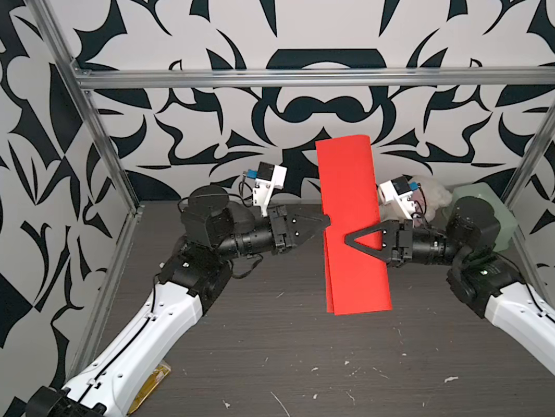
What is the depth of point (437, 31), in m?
0.88
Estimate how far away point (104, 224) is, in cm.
112.0
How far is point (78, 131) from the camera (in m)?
0.99
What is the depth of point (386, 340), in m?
0.95
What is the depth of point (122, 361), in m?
0.45
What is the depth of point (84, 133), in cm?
100.9
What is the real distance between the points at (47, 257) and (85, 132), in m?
0.34
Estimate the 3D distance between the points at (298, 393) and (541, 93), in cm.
94.6
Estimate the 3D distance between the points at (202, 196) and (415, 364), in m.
0.63
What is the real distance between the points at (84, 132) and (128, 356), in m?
0.78
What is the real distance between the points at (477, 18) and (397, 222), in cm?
55.9
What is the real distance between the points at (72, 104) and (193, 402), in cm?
76.3
